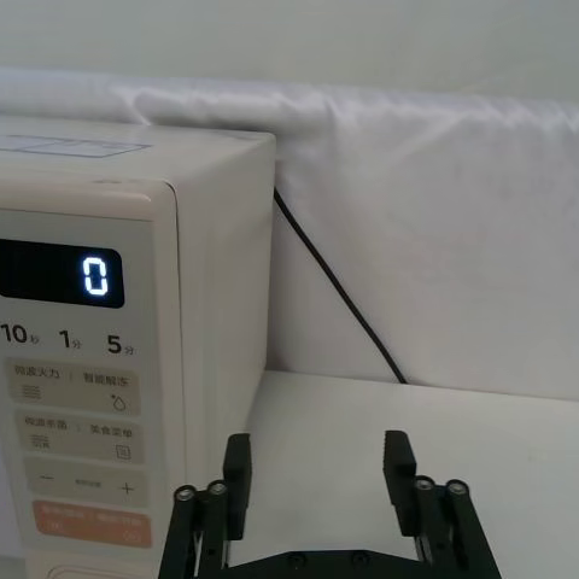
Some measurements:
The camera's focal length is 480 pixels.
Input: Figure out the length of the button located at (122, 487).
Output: Approximately 0.058 m
